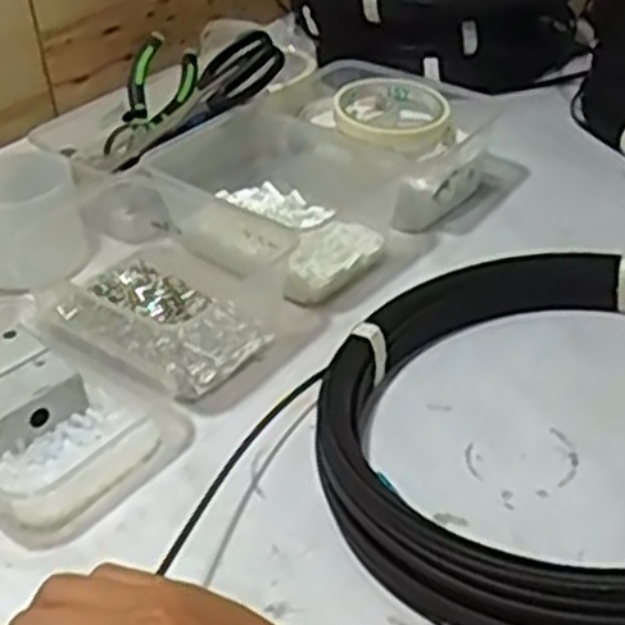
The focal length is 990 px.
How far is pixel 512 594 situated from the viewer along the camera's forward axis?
43.2 centimetres

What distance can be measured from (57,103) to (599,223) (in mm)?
628

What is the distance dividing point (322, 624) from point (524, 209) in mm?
405

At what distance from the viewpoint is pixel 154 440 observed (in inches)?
22.80

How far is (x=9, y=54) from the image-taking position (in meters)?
1.02

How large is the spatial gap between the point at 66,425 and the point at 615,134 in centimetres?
49.4

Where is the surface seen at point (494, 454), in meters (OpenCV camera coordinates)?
(0.100, 0.078, 0.547)

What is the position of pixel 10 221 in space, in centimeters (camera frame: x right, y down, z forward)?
(-21.2, -6.4, 69.5)

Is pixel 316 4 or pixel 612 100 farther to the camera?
pixel 316 4

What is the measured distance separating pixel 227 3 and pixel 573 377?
80.5 cm

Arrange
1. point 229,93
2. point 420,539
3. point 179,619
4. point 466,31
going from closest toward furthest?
point 179,619 < point 420,539 < point 229,93 < point 466,31

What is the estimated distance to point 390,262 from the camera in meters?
0.71

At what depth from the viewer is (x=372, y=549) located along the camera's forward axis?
47.5cm

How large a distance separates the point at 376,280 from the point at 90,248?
0.23 meters

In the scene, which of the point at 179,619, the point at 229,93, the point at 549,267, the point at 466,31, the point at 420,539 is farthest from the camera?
the point at 466,31

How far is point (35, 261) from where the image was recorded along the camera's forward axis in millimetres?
706

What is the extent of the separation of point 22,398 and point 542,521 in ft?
0.96

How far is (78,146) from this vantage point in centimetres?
80.6

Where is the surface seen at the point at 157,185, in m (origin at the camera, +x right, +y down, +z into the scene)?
(-0.111, -0.091, 0.702)

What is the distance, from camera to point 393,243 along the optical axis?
0.72 metres

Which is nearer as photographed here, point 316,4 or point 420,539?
point 420,539

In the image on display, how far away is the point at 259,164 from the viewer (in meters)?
0.79
